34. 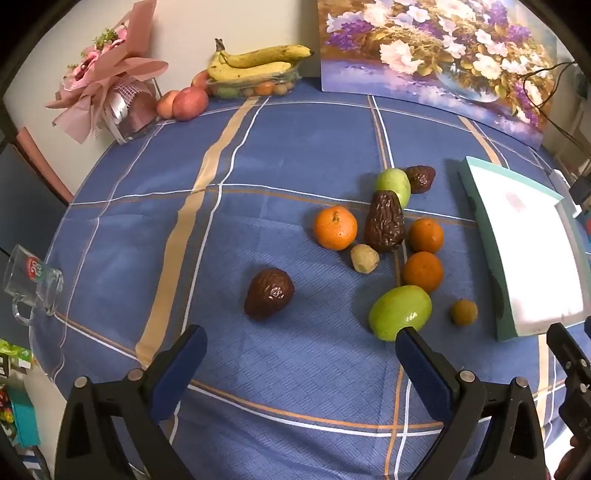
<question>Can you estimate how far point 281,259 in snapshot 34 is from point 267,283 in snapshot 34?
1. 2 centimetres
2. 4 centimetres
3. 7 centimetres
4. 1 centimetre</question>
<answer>2. 4 centimetres</answer>
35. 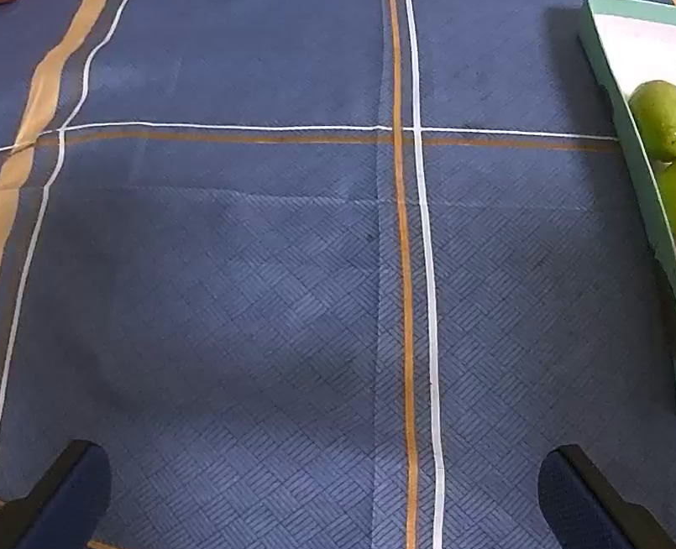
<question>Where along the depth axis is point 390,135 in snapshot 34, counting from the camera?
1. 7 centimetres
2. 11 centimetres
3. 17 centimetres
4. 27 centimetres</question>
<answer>4. 27 centimetres</answer>
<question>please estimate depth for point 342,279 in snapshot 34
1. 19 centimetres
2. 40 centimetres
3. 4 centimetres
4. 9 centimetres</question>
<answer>1. 19 centimetres</answer>
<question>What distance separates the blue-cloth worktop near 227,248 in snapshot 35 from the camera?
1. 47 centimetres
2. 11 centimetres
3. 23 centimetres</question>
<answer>3. 23 centimetres</answer>
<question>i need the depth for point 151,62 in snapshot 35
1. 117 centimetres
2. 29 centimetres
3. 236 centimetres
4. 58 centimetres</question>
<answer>2. 29 centimetres</answer>
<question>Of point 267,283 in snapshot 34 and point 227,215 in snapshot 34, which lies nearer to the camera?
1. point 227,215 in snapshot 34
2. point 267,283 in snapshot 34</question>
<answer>2. point 267,283 in snapshot 34</answer>
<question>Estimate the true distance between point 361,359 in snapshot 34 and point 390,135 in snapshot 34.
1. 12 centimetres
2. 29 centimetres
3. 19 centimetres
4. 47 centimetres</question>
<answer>2. 29 centimetres</answer>
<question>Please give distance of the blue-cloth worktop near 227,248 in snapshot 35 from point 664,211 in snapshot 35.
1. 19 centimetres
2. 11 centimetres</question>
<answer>1. 19 centimetres</answer>
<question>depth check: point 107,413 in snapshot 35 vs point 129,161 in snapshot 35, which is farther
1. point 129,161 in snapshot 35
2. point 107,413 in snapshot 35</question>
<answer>1. point 129,161 in snapshot 35</answer>
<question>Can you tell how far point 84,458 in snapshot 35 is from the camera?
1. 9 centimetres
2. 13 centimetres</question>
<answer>1. 9 centimetres</answer>
